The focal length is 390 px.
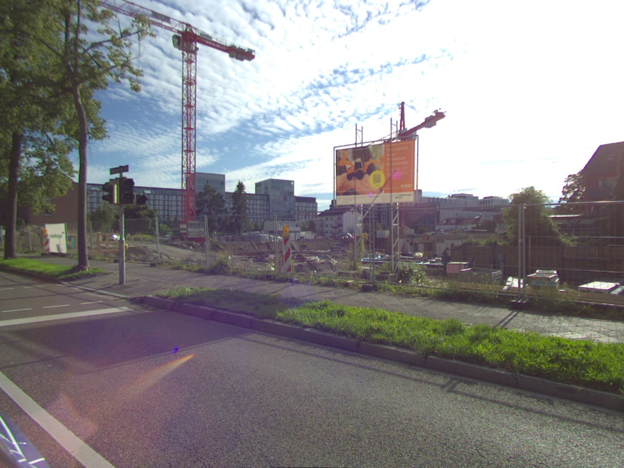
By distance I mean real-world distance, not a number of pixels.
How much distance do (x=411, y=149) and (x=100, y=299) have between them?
954cm

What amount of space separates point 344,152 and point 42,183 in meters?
15.7

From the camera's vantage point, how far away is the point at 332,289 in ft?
32.5

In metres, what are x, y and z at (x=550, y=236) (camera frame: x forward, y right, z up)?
(38.51, 23.69, -0.27)

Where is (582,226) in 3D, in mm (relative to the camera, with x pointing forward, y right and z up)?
(40561, 28367, 744)

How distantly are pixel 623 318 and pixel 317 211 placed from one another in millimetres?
6947

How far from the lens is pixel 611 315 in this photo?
679 centimetres

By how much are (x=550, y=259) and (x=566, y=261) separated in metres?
1.36

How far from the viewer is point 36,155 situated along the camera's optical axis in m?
19.2

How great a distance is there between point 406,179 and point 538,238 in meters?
33.7

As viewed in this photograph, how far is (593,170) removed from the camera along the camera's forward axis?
49490 millimetres

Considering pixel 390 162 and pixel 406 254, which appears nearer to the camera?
pixel 390 162

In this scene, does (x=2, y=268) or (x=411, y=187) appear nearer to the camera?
(x=411, y=187)

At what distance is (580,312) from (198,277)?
10.1 meters

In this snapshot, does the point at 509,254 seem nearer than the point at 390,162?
No

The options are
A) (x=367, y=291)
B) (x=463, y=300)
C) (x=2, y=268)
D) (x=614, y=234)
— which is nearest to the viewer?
(x=463, y=300)

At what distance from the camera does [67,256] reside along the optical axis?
74.1ft

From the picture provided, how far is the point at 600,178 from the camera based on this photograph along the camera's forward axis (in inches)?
1934

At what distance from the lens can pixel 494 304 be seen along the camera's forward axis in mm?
7933

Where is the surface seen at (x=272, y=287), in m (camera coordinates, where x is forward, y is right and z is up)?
(10.12, -1.03, -1.34)

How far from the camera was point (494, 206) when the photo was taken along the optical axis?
313 inches

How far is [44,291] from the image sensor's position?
1066cm

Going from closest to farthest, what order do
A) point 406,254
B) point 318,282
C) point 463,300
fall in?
point 463,300, point 318,282, point 406,254
